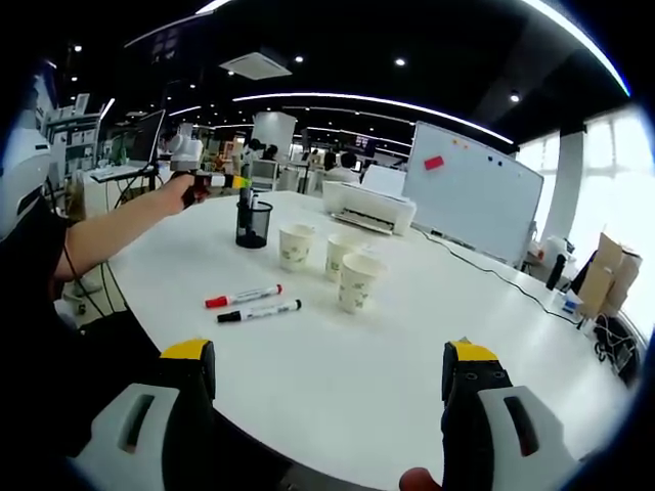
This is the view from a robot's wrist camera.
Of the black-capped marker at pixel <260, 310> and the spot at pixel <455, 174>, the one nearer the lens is the black-capped marker at pixel <260, 310>.
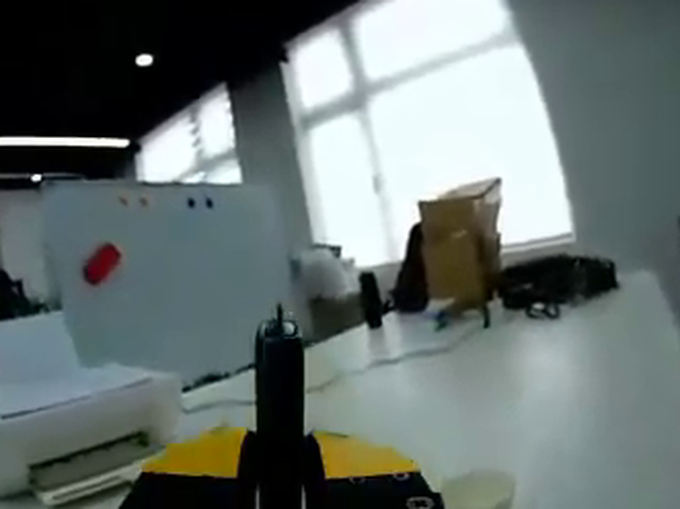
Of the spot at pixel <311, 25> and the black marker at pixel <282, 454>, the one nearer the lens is the black marker at pixel <282, 454>.
